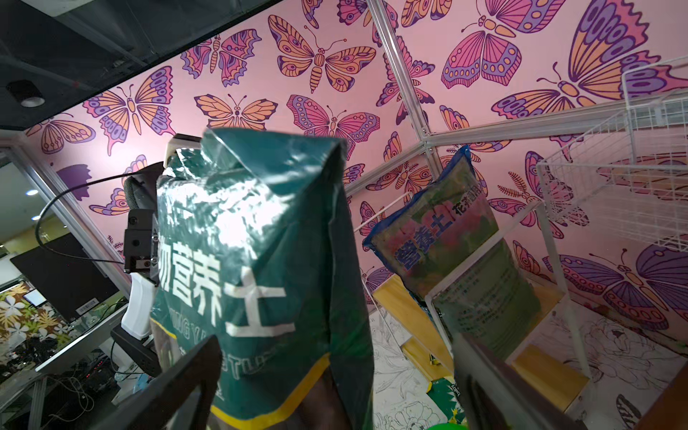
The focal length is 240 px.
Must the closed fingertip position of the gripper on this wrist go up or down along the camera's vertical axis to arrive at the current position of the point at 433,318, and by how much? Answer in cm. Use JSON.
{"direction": "down", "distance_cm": 6.6}

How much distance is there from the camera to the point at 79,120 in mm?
641

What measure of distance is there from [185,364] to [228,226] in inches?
1.97

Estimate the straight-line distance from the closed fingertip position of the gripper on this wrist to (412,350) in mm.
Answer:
602

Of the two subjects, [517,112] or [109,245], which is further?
[109,245]

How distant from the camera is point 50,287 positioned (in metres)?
0.699

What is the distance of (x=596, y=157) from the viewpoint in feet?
1.342

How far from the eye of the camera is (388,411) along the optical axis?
0.546 metres

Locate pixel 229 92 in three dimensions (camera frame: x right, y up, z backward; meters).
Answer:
(-0.313, 0.317, -0.699)

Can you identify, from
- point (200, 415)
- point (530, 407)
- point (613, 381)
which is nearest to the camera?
point (530, 407)

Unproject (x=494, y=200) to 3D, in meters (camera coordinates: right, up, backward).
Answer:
(0.439, 0.026, -0.676)

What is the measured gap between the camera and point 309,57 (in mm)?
718

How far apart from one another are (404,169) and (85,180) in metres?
0.947

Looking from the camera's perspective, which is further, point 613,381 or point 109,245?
point 109,245

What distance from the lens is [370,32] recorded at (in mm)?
733

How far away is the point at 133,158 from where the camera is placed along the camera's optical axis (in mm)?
682

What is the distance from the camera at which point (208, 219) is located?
11.7 centimetres

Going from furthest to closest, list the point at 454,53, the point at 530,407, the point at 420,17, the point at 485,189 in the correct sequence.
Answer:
the point at 485,189 > the point at 420,17 > the point at 454,53 > the point at 530,407

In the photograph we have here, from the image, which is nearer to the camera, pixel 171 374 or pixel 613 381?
pixel 171 374

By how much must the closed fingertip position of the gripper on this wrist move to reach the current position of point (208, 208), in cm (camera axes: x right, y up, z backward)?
(-6.4, 5.2, -2.3)

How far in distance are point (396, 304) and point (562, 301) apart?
266 mm

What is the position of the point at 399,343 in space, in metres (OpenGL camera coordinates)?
(0.173, -0.347, -0.677)

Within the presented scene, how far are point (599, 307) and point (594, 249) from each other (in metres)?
0.138

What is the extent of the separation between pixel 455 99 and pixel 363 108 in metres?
0.270

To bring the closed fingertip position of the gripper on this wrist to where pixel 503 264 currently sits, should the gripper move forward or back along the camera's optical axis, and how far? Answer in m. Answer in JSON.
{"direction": "forward", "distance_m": 0.210}

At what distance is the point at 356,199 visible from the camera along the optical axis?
0.823m

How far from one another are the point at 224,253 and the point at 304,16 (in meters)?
0.797
